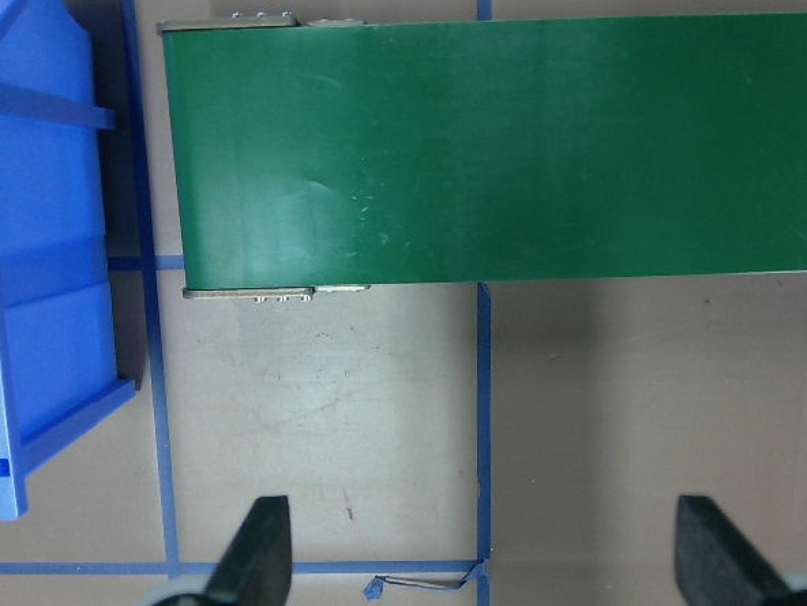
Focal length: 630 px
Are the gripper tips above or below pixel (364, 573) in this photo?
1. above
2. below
1
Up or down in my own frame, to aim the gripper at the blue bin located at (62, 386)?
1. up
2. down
2
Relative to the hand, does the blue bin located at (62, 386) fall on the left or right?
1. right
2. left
2
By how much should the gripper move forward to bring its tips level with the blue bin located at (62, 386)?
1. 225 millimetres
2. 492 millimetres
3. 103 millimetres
1
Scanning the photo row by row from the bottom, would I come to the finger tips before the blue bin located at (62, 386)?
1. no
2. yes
2
